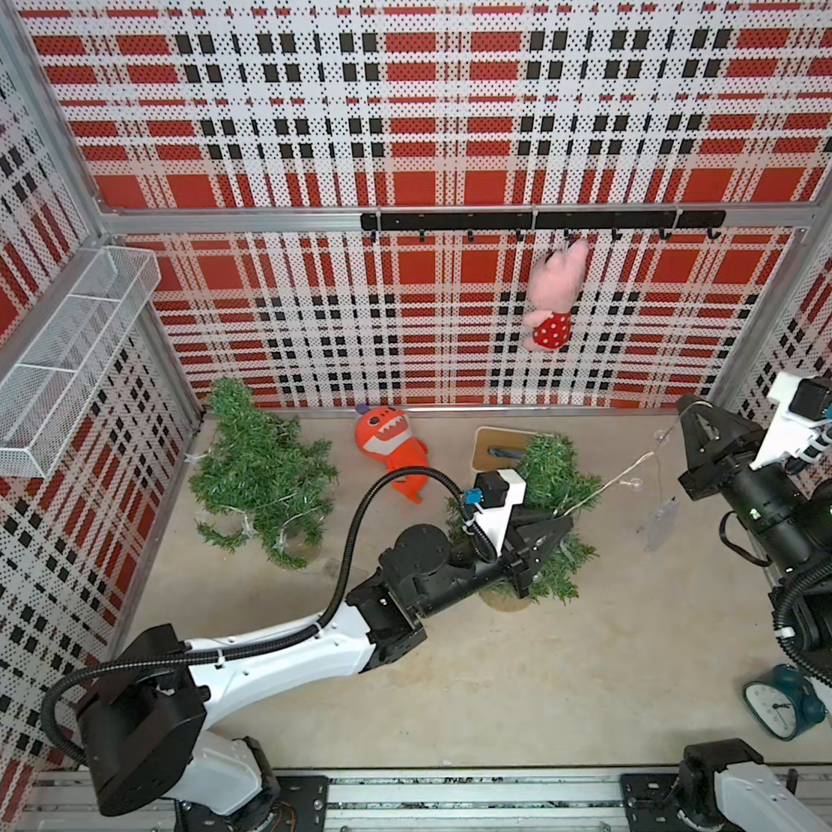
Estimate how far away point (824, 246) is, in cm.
93.3
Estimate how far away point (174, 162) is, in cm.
85.9
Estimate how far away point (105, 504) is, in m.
0.95
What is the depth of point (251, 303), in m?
1.07
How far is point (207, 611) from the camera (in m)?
0.94
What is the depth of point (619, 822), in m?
0.74
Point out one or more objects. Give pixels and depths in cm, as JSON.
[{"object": "green christmas tree wooden base", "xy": [254, 451], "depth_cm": 76.8}, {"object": "black hook rail", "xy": [663, 219], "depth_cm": 90.0}, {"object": "pink plush pig toy", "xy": [556, 282], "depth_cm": 92.5}, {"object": "white wire mesh basket", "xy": [109, 300], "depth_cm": 79.1}]
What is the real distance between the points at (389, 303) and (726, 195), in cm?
61.1
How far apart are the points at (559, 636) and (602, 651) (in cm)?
7.6
